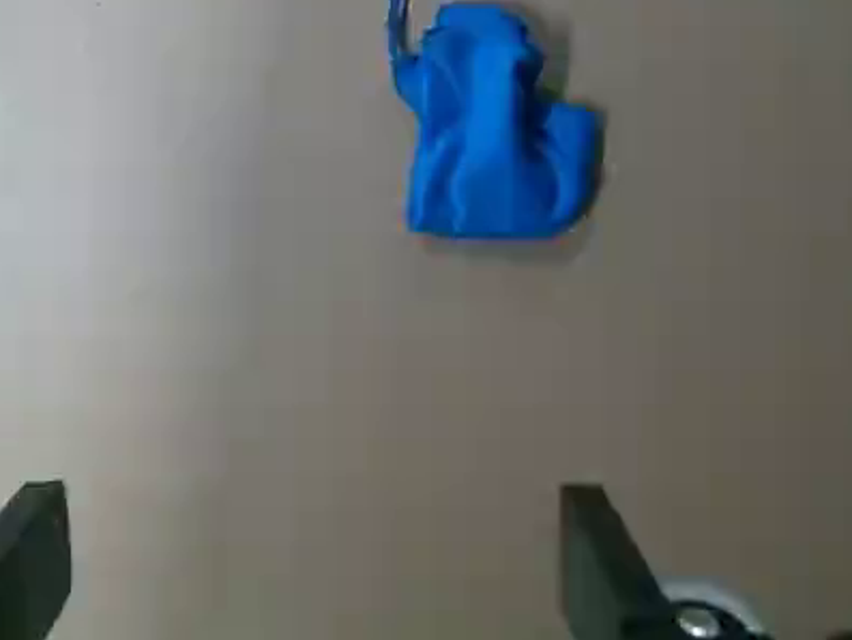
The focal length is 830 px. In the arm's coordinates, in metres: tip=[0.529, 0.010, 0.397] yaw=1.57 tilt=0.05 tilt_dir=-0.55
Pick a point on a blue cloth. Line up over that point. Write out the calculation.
Blue cloth: at (507, 155)
Where the gripper would land: (370, 188)
Error right in the image ≈ 0.084 m
Error up in the image ≈ 0.024 m
Image right, in the arm's axes = (cos(yaw), sin(yaw)) = (cos(1.57), sin(1.57)) = (0.001, 1.000)
Image up, in the arm's axes = (-sin(yaw), cos(yaw)) = (-1.000, 0.001)
Move = error right × image right + error up × image up = 0.084 × (0.001, 1.000) + 0.024 × (-1.000, 0.001) = (-0.024, 0.084) m
Target = tip + move = (0.529, 0.010) + (-0.024, 0.084) = (0.505, 0.094) m
Distance to move = √((-0.024)² + 0.084²) = 0.087 m
Lined up before the move (within 0.02 m)? 0.087 ≥ 0.02, so no
